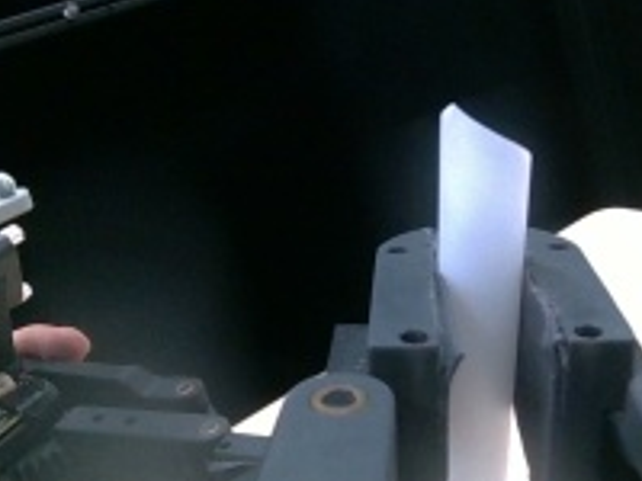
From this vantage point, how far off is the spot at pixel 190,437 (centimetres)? 18.3
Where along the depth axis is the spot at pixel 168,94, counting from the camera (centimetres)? 136.6
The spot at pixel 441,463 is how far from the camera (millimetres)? 82
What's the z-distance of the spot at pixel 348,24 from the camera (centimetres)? 149.6
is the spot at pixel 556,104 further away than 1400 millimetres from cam Yes.
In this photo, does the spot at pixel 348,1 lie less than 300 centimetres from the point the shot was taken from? Yes.
